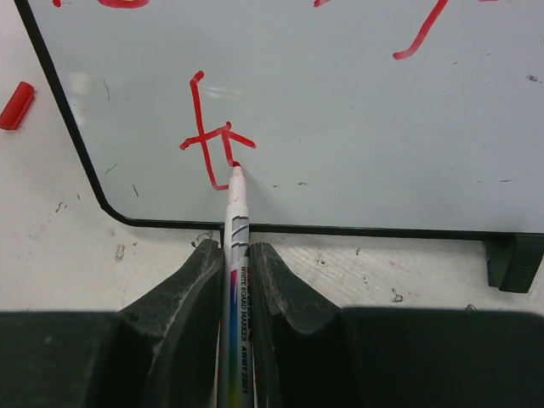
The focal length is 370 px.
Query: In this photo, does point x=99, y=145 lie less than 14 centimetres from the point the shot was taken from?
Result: no
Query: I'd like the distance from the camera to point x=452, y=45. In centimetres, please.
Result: 14.2 centimetres
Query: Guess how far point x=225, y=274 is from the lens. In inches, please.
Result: 5.1 inches
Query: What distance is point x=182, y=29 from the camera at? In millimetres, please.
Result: 149 millimetres
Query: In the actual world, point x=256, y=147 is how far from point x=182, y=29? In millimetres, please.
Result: 61 millimetres
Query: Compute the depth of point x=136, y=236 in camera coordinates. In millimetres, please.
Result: 241 millimetres
